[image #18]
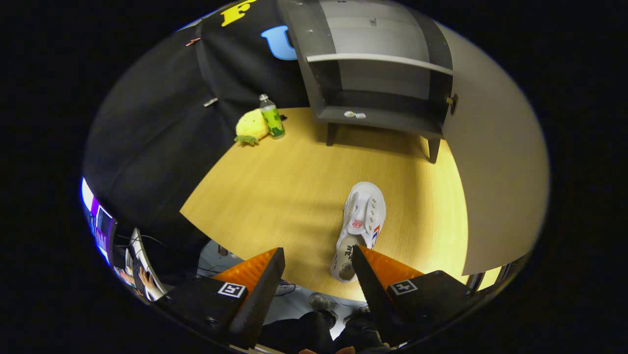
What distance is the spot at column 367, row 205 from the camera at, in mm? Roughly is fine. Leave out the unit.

269

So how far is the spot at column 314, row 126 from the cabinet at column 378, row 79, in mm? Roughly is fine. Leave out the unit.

343

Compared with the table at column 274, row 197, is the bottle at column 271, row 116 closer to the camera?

no

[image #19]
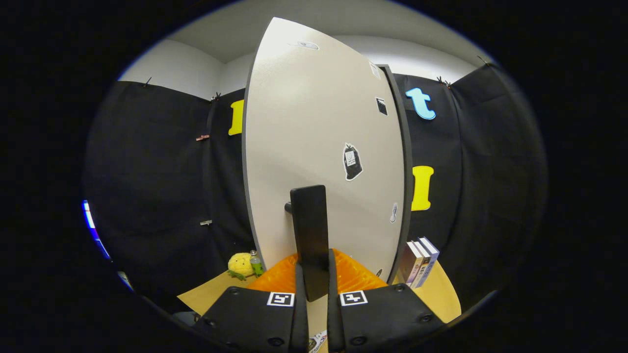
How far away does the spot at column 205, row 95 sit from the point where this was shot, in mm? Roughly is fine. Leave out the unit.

970

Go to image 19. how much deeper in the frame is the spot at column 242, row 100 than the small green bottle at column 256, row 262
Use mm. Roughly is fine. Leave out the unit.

356

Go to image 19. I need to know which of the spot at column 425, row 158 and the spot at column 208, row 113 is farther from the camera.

spot at column 208, row 113

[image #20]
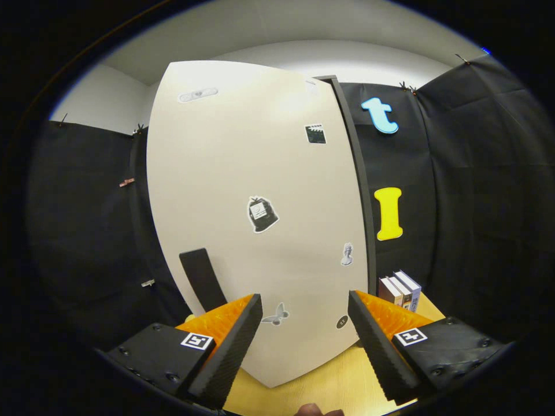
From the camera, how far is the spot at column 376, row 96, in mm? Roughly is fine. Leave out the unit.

759

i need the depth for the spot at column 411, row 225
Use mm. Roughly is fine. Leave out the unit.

801

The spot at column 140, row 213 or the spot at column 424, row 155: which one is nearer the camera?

spot at column 424, row 155

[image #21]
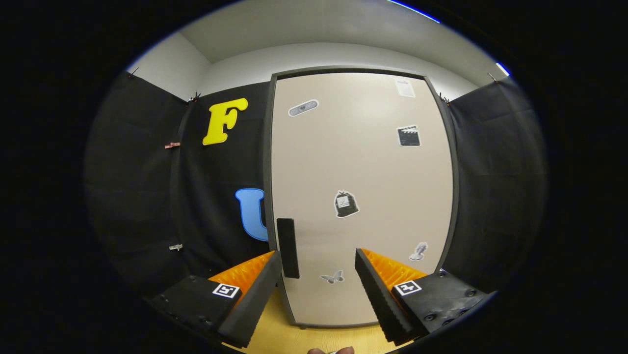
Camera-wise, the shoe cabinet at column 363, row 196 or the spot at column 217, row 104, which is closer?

shoe cabinet at column 363, row 196

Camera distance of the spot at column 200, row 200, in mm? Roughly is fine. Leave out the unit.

713

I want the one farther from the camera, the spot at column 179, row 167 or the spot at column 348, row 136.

spot at column 179, row 167

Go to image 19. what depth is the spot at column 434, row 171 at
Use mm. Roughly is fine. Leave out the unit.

756

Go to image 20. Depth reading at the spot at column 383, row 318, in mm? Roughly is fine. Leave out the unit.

84

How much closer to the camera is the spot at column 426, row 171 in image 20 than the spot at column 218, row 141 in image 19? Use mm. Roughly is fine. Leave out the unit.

239

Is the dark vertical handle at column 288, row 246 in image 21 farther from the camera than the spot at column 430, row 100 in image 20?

no

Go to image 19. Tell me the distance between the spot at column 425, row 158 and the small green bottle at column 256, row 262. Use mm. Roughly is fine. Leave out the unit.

1075

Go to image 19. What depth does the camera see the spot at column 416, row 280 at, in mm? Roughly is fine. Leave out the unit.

456

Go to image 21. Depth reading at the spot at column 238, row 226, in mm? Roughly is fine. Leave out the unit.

734

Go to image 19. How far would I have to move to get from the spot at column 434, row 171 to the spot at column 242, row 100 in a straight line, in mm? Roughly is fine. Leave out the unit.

1419

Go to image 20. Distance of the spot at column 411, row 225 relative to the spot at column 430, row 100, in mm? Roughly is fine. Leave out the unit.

834

